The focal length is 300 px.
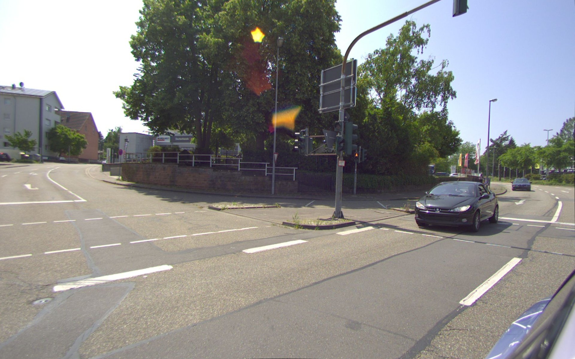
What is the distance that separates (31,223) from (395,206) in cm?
1417

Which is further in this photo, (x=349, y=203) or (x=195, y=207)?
(x=349, y=203)

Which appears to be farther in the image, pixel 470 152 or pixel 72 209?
pixel 470 152

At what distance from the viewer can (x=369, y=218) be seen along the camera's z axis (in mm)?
10309

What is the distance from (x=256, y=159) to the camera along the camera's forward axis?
82.1ft

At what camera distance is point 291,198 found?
19080mm

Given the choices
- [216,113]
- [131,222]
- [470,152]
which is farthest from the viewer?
[470,152]

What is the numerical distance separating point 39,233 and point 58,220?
191 centimetres

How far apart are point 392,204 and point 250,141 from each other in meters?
31.0

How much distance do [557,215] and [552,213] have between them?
0.91 metres

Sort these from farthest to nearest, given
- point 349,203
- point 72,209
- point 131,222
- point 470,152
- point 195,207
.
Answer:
point 470,152
point 349,203
point 195,207
point 72,209
point 131,222

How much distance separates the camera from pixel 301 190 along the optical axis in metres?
21.1

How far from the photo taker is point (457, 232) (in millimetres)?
7985

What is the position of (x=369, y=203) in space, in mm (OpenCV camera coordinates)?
(4731, 1440, 16430)

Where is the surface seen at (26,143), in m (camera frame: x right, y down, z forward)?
(-43.22, -5.28, 49.95)

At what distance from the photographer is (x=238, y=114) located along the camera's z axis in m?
21.8

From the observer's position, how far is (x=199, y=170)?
864 inches

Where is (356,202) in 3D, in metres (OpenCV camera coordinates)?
(4.05, 1.43, 16.60)

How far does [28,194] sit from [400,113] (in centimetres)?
2695

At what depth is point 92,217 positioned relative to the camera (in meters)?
9.62

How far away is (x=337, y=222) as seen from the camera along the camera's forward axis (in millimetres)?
8982

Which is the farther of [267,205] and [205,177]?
[205,177]

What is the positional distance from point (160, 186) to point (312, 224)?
56.9 ft
